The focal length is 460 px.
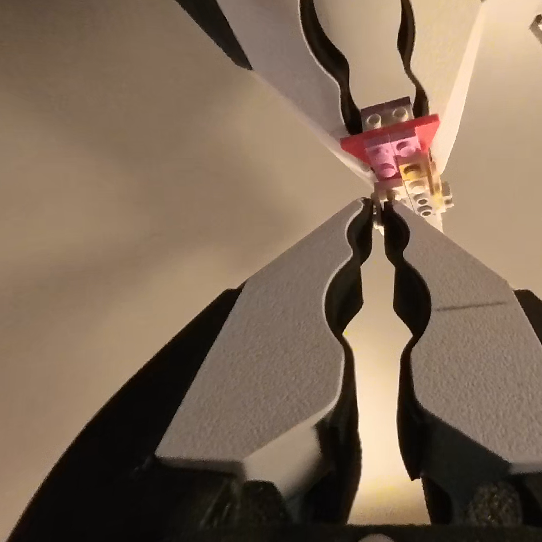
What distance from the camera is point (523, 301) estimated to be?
0.084 m

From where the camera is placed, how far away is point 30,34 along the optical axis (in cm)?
16.9

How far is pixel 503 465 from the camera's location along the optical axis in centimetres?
5.9

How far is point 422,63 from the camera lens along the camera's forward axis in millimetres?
120

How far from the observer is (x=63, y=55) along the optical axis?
6.81 inches

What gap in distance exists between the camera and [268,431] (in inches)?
2.81

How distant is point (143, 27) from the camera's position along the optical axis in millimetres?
175

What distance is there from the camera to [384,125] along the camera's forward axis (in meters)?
0.133
